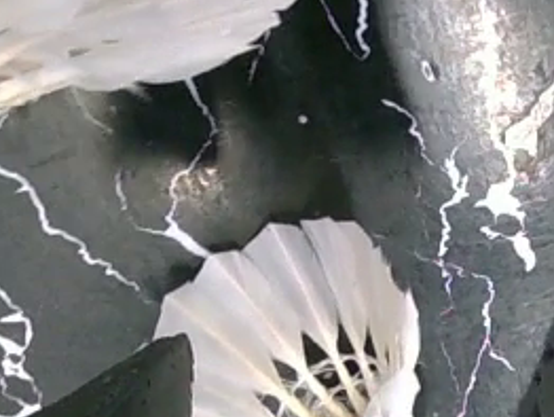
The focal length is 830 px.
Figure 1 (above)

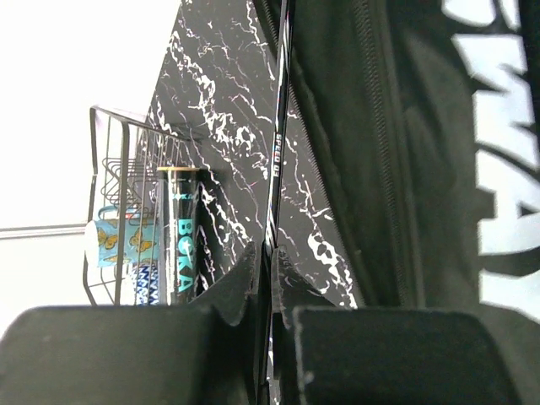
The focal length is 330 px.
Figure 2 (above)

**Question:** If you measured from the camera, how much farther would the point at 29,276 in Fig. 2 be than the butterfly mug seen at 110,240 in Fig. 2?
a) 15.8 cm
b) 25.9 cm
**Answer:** a

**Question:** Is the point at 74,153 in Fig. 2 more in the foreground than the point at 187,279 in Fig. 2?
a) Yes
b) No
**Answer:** b

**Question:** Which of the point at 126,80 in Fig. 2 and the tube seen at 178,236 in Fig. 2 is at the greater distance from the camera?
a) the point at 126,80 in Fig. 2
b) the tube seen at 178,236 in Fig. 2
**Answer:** a

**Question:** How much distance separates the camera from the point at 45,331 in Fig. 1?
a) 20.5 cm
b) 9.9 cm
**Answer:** a

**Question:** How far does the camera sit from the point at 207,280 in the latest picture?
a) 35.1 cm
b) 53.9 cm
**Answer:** b

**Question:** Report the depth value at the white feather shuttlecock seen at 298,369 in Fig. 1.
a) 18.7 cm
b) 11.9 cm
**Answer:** a

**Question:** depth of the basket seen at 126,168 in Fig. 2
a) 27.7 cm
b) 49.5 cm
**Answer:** b

